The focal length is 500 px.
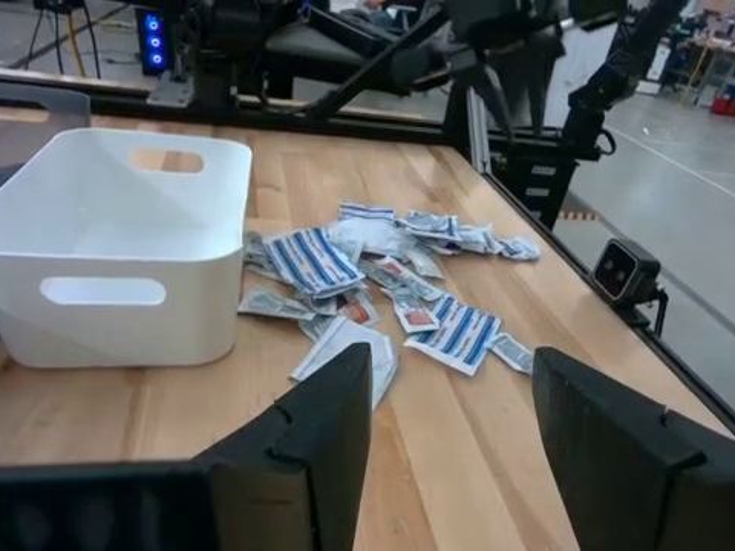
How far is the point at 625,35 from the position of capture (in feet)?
2.562

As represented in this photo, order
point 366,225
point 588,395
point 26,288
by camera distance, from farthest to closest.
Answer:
point 366,225 → point 26,288 → point 588,395

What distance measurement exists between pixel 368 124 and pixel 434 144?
0.378ft

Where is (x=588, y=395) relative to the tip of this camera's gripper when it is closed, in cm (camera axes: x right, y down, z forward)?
(1.6, -0.1, -3.0)

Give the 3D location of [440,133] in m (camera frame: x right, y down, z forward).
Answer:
(0.123, -0.237, 0.824)

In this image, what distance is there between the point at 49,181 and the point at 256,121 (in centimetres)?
42.2

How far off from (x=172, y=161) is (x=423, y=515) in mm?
379

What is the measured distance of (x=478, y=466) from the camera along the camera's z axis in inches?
11.28

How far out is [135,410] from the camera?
0.294m

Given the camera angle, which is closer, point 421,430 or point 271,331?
point 421,430

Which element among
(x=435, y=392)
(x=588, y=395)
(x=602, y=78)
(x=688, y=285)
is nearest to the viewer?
(x=588, y=395)

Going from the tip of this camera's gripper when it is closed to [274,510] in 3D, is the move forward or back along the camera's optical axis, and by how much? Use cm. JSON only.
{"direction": "back", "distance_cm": 5.7}

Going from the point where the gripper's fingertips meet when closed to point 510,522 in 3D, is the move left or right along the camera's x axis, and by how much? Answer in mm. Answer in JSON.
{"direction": "right", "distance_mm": 57}

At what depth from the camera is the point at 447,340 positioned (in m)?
0.375

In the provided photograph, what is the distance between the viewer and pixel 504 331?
399mm

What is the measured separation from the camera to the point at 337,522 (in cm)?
7.8

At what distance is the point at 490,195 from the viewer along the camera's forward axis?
2.190 feet

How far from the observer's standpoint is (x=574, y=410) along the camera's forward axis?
82 mm

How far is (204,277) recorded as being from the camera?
0.281 metres

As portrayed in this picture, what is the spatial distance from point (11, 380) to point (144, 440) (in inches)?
3.65

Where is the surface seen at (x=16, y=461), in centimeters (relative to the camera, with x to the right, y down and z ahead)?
(-17.3, 9.2, 26.0)

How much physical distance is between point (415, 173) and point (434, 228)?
19.9cm

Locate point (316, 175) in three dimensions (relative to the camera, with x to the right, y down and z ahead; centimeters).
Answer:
(-6.3, -12.7, 64.1)

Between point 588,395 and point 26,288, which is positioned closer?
point 588,395

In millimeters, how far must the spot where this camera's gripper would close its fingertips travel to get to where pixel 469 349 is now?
270

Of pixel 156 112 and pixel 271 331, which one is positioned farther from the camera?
pixel 156 112

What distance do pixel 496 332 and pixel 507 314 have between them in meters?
0.036
